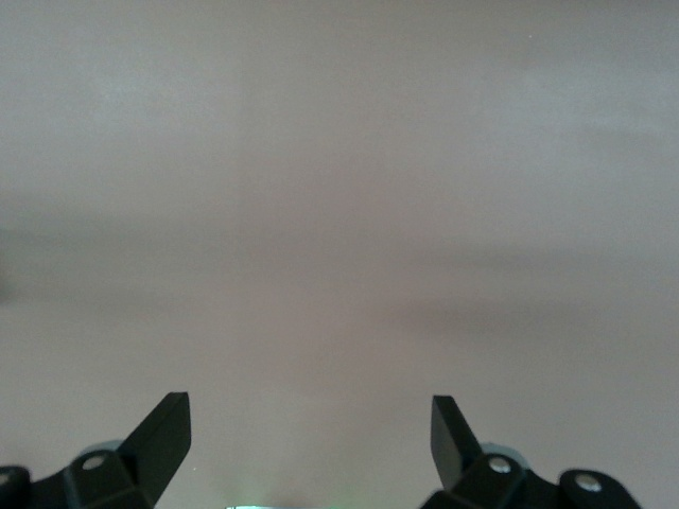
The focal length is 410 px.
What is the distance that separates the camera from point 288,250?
0.561 meters

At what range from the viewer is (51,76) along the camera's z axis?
1.636ft

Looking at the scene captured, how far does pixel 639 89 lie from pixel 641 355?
0.382 m

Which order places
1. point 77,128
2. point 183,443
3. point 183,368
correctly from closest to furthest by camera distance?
point 183,443 < point 77,128 < point 183,368

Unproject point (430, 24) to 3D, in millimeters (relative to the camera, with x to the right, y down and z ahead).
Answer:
(107, -282, 496)

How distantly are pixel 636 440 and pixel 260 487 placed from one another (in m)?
0.607

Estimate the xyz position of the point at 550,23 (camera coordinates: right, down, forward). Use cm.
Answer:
(25.5, -28.5, 49.8)

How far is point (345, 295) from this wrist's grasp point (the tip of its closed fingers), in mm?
415

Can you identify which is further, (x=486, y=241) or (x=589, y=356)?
(x=589, y=356)

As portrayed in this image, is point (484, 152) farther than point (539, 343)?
No

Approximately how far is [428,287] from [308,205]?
0.203 metres

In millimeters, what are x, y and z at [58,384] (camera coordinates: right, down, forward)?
(-419, 190, 602)

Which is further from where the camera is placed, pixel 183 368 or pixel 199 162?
pixel 183 368

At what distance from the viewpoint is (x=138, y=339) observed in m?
0.588

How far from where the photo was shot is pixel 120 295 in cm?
57.1

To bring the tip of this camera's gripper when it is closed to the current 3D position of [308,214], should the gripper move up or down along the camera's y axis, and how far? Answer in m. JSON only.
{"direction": "up", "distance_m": 0.115}

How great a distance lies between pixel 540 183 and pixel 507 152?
6.4 cm

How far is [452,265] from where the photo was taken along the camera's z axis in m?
0.572

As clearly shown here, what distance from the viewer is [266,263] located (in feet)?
1.852

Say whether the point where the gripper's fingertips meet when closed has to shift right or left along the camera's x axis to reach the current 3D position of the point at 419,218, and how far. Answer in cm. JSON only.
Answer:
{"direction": "right", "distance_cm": 11.5}

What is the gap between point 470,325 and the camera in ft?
1.951

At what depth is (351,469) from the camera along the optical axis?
652 mm

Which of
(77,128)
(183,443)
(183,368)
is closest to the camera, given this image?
(183,443)

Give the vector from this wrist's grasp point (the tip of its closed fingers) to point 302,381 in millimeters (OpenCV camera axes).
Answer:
(-48, 127, 447)

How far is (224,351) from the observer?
0.596 metres

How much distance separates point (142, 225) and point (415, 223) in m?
0.366

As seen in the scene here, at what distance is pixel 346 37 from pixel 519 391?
0.558 meters
